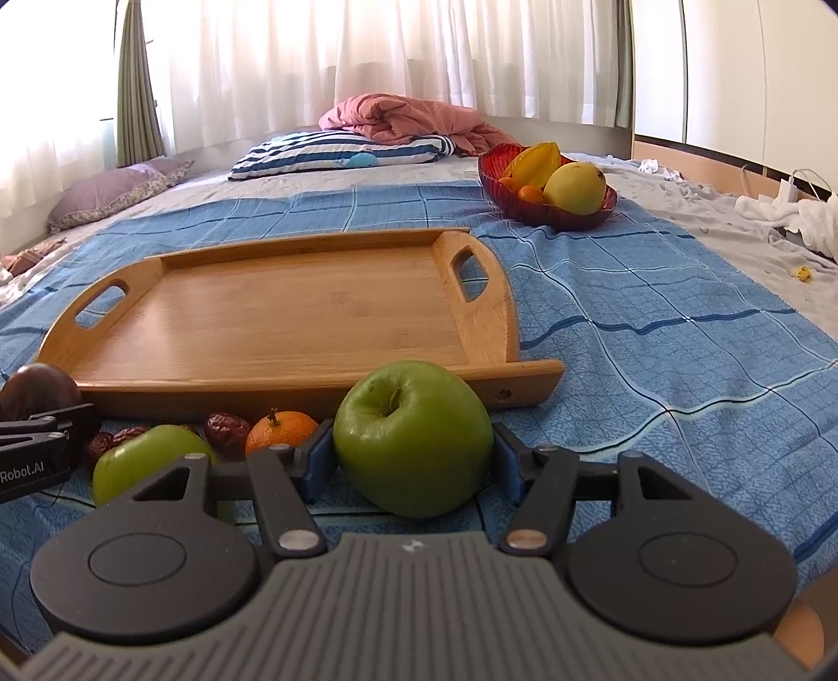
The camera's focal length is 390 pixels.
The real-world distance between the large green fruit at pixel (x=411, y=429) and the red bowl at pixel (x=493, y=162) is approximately 56.0 cm.
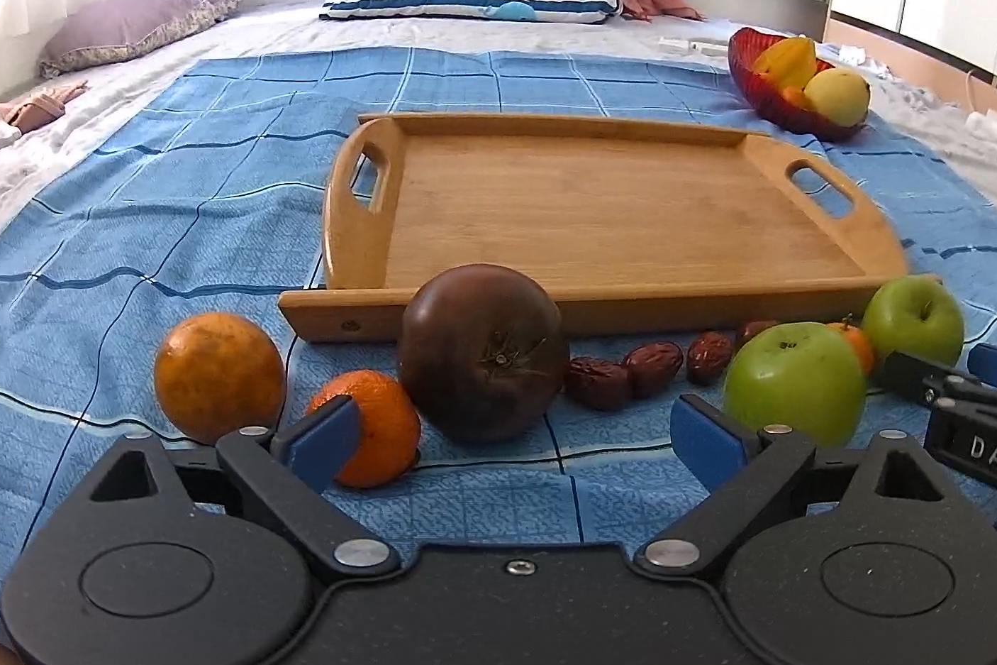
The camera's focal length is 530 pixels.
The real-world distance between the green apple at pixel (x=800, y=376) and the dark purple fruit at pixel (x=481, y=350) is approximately 11.2 cm.
